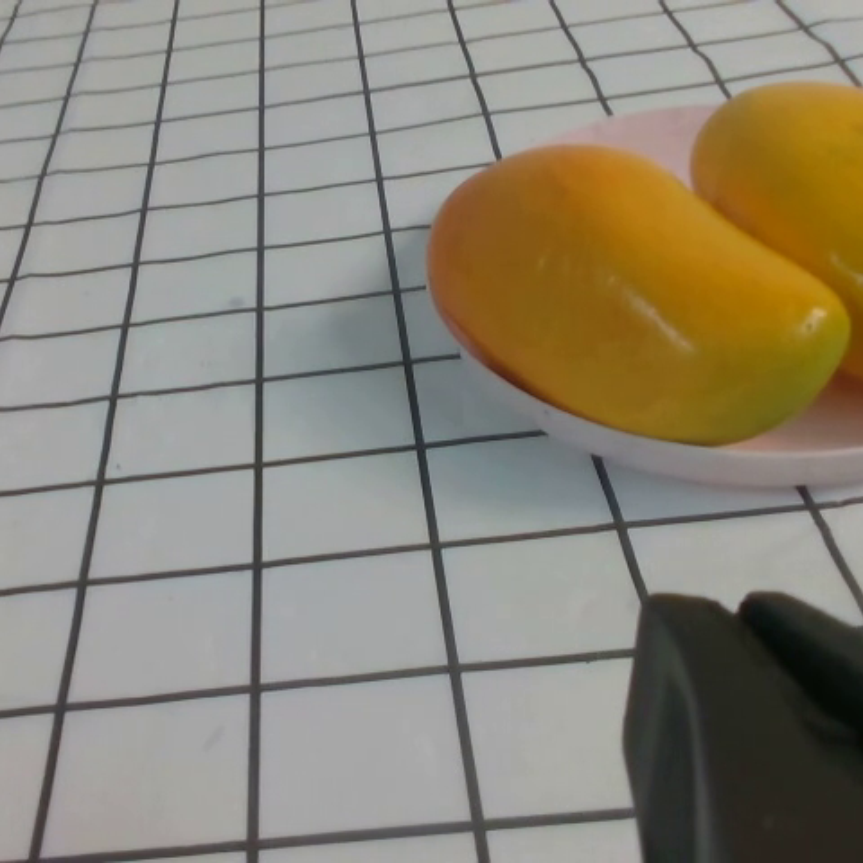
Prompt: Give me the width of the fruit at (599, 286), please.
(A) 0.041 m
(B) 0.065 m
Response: B

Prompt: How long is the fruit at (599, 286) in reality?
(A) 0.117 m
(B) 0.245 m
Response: A

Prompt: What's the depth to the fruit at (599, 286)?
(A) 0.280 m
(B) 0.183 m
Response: A

